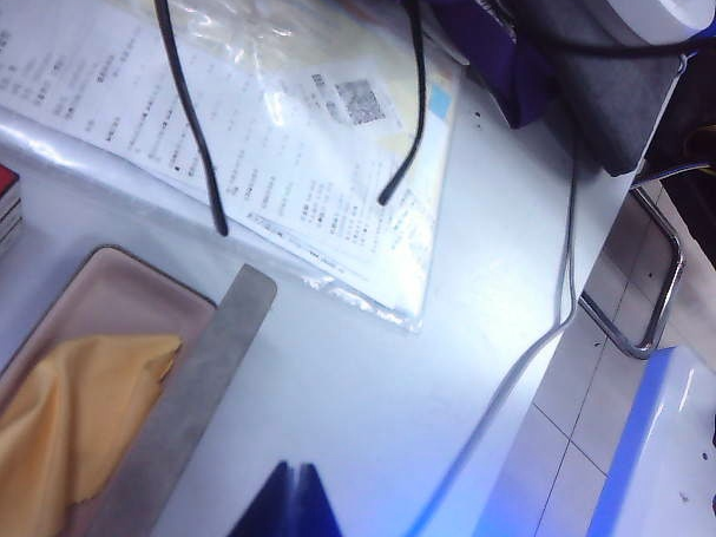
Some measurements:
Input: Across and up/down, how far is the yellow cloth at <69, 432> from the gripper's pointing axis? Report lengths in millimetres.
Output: 107 millimeters left, 93 millimeters down
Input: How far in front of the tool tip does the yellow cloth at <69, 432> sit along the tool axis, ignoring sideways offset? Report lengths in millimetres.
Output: 93 millimeters
